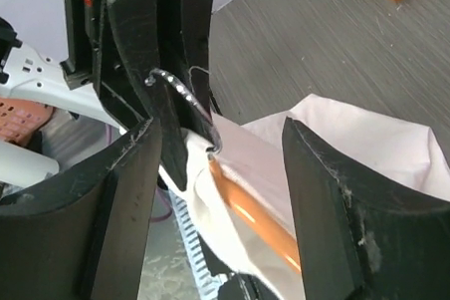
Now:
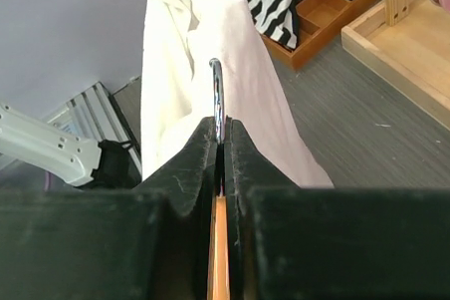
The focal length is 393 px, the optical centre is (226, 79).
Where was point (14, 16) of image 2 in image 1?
out of view
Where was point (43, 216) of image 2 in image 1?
on the gripper
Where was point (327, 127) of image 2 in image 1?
[435, 75]
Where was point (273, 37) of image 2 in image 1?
out of view
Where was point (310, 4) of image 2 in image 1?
out of view
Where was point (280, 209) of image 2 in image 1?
on the gripper
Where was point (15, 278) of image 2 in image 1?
on the gripper
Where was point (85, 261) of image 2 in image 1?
on the gripper
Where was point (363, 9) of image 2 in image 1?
out of view
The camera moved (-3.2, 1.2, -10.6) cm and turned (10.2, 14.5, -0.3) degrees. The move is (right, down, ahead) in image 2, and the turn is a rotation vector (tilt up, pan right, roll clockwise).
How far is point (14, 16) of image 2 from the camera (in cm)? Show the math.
In image 1: out of view, so can't triangulate
Depth ~ 72.7 cm
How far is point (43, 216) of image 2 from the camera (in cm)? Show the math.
In image 1: it moves with the camera, so can't triangulate
Depth ~ 3.3 cm
